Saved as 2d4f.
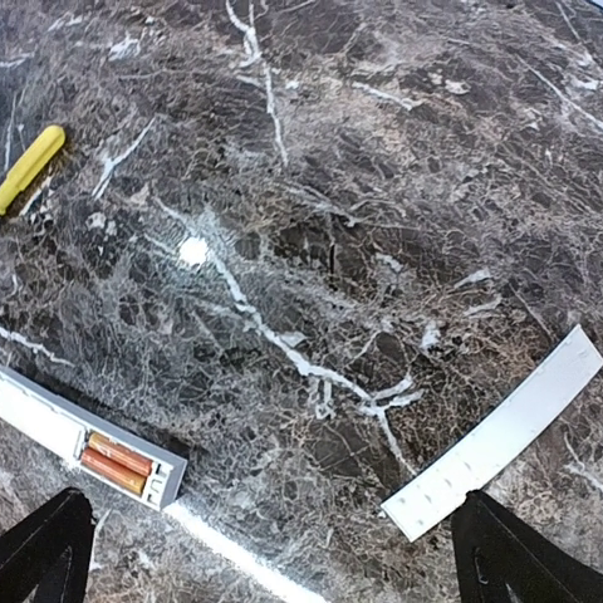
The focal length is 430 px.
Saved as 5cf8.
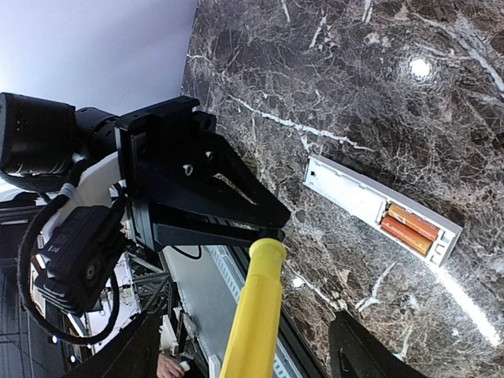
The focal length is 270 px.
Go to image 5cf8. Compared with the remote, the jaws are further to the left in the image.
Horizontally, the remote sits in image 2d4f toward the left.
